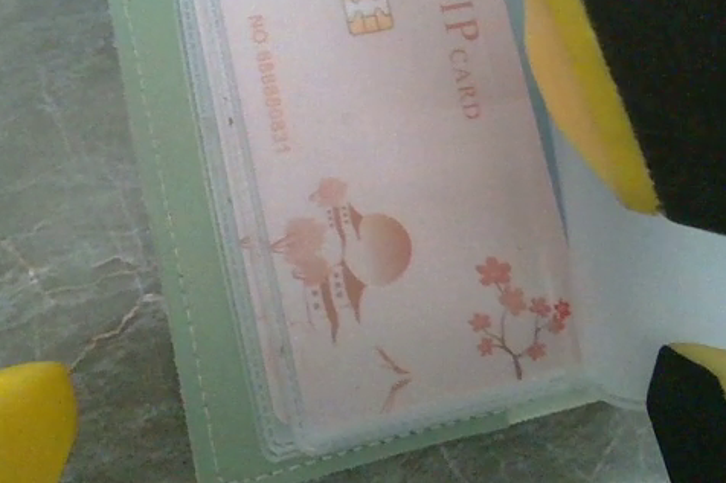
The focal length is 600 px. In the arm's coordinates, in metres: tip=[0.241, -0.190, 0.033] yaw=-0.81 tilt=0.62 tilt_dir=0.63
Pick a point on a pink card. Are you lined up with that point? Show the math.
Pink card: pixel (391, 185)
Where the gripper would land if it went straight down: (353, 360)
Offset right in the picture ≈ 0.007 m
Offset up in the picture ≈ 0.032 m
Picture right, in the arm's axes = (cos(yaw), sin(yaw)) = (cos(-0.81), sin(-0.81)) = (0.689, -0.724)
Picture up, in the arm's axes = (-sin(yaw), cos(yaw)) = (0.724, 0.689)
Move = offset right × picture right + offset up × picture up = 0.007 × (0.689, -0.724) + 0.032 × (0.724, 0.689) = (0.028, 0.017) m
New position = tip + move = (0.241, -0.190) + (0.028, 0.017) = (0.269, -0.173) m
Length of the move = √(0.028² + 0.017²) = 0.033 m
Lined up (within 0.02 m)? 0.033 ≥ 0.02, so no
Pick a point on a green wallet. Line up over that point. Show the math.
Green wallet: pixel (162, 246)
Where the gripper would land if it went straight down: (353, 360)
Offset right in the picture ≈ -0.037 m
Offset up in the picture ≈ 0.022 m
Picture right, in the arm's axes = (cos(yaw), sin(yaw)) = (cos(-0.81), sin(-0.81)) = (0.689, -0.724)
Picture up, in the arm's axes = (-sin(yaw), cos(yaw)) = (0.724, 0.689)
Move = offset right × picture right + offset up × picture up = -0.037 × (0.689, -0.724) + 0.022 × (0.724, 0.689) = (-0.010, 0.042) m
New position = tip + move = (0.241, -0.190) + (-0.010, 0.042) = (0.231, -0.148) m
Length of the move = √((-0.010)² + 0.042²) = 0.043 m
Lined up before moving (within 0.02 m)? 0.043 ≥ 0.02, so no
